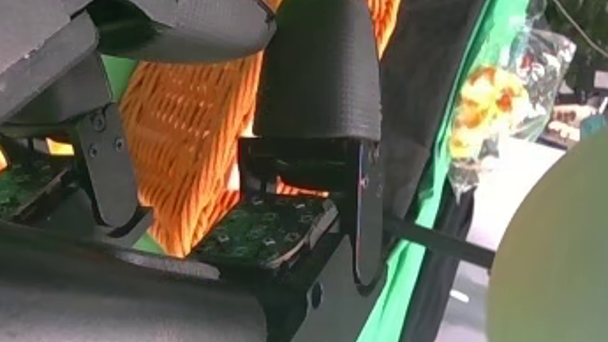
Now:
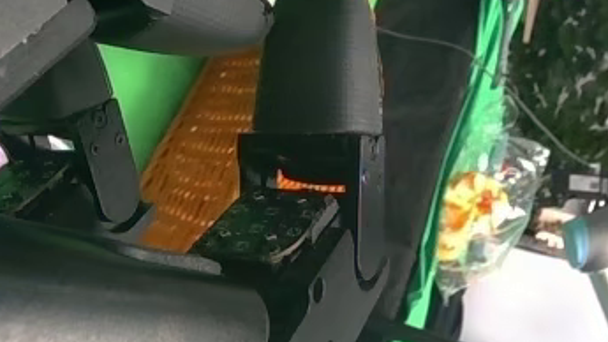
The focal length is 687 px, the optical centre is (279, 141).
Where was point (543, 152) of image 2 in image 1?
[570, 47]
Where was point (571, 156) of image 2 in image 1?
[594, 47]
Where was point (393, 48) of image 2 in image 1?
out of view
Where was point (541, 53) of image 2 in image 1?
out of view
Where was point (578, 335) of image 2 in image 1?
hidden
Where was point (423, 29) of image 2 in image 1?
out of view
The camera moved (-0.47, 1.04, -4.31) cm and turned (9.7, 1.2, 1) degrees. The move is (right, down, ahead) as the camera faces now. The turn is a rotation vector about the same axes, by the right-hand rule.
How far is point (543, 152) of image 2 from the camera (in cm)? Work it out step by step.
In image 1: (570, 47)
Lens distortion: small
Without the rotation = (570, 47) rotated by (-9.7, -1.2, -1) degrees = (550, 159)
Disparity in x = 550 - 543 = 7 px, too small to triangulate
Depth ~ 113.5 cm
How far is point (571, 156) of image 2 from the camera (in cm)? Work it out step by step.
In image 1: (594, 47)
Lens distortion: small
Without the rotation = (594, 47) rotated by (-9.7, -1.2, -1) degrees = (573, 159)
Disparity in y = 159 - 156 = 3 px, too small to triangulate
Depth ~ 125.5 cm
